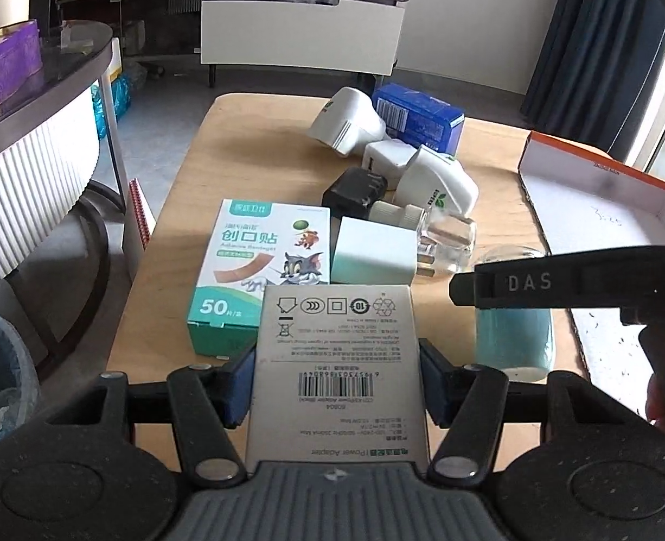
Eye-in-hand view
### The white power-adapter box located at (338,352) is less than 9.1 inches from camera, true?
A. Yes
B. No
A. Yes

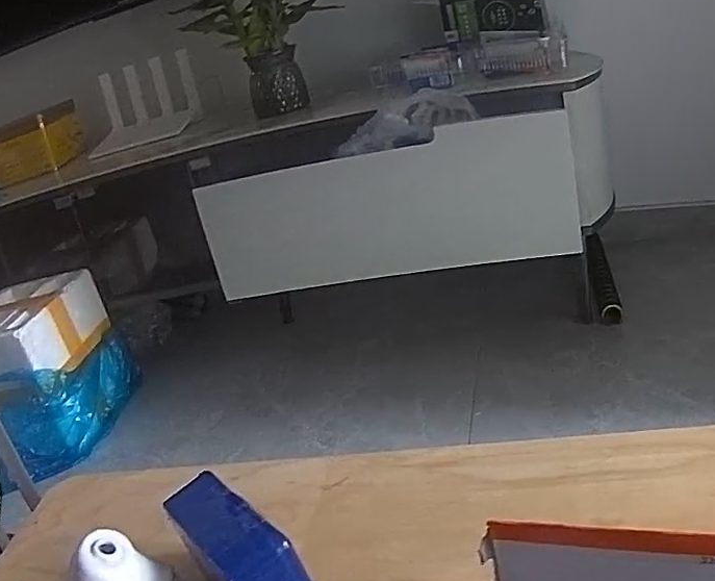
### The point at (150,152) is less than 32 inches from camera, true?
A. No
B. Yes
A. No

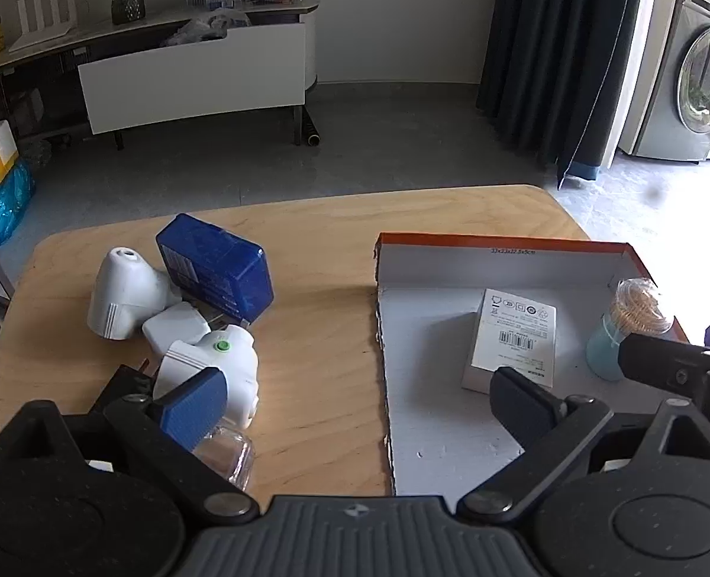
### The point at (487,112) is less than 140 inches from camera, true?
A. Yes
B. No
A. Yes

